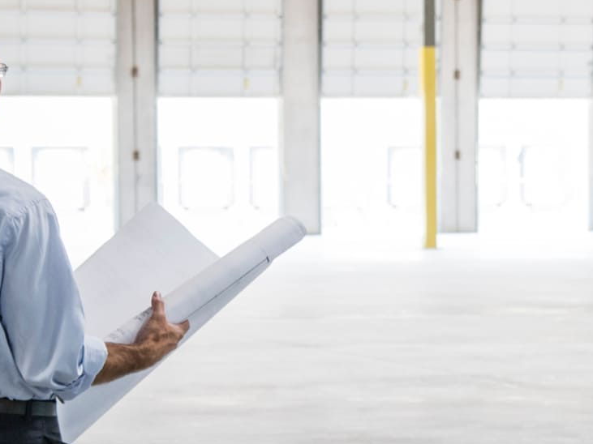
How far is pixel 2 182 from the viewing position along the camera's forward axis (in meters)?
2.87

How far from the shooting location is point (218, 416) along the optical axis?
8.69m

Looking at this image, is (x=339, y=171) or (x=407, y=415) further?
(x=339, y=171)

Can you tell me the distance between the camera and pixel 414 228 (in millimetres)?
33109

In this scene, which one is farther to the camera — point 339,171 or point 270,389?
point 339,171

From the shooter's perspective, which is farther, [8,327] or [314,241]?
[314,241]

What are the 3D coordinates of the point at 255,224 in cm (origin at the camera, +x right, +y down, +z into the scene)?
(-91, 6, 3289)

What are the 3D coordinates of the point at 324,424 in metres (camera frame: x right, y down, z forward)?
(0.16, 1.13, 8.38)

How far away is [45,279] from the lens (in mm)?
2821

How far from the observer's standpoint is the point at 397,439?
785 centimetres

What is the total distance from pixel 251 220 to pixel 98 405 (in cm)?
2975

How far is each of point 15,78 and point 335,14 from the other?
6.64 meters

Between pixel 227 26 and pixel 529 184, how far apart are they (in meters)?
8.93

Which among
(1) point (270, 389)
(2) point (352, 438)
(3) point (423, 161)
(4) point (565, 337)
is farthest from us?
(3) point (423, 161)

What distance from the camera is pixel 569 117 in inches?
1320

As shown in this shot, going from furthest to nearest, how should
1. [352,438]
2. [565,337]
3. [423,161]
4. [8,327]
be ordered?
1. [423,161]
2. [565,337]
3. [352,438]
4. [8,327]

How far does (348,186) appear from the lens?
33316 mm

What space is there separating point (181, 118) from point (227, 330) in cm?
1875

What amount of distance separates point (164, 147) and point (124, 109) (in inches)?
106

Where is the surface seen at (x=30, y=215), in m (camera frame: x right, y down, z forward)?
(-0.50, -0.01, 2.83)

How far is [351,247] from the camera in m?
26.6

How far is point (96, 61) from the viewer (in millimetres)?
29726

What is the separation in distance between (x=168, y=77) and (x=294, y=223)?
89.0 feet
